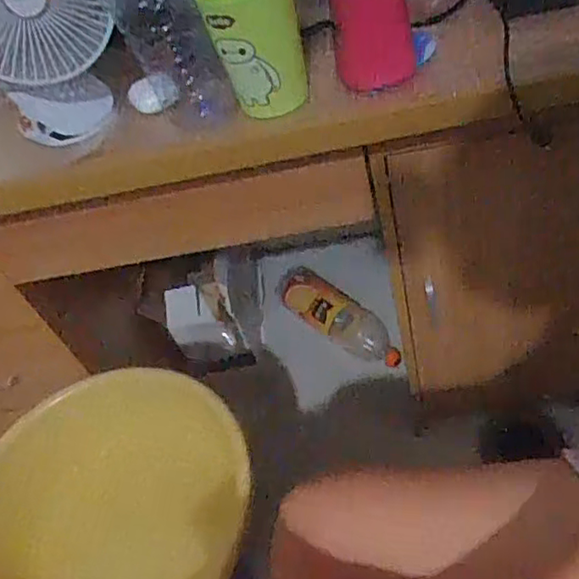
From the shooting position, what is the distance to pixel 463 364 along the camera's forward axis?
0.97 m

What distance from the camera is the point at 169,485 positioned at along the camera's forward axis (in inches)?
35.94

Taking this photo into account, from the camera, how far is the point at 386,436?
49.13 inches

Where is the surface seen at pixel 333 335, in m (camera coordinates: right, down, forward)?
(0.092, 0.094, 1.261)

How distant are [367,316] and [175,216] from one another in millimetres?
621

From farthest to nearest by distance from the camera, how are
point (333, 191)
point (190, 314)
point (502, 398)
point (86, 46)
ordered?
1. point (190, 314)
2. point (502, 398)
3. point (333, 191)
4. point (86, 46)

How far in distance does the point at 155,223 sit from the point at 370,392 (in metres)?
0.67

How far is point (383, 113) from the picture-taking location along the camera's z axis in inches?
21.64

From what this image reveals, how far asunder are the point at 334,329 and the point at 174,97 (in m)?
0.77

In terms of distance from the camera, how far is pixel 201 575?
924 mm

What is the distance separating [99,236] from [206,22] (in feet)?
1.13

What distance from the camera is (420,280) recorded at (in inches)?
32.79

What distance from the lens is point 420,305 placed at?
875 mm

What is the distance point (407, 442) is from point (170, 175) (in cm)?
81.6

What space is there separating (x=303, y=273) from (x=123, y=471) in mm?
613

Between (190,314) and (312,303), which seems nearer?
(190,314)

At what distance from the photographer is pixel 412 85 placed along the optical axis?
55.8 centimetres

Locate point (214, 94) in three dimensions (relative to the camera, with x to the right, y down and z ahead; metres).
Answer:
(-0.068, -0.180, 0.556)

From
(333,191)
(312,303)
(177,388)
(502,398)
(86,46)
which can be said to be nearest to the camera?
(86,46)

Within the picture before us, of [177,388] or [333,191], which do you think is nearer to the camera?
[333,191]

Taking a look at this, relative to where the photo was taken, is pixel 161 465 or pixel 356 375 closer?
pixel 161 465

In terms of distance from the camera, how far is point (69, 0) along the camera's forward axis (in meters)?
0.54

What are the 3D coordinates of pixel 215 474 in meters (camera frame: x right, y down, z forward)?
(-0.110, 0.277, 0.930)
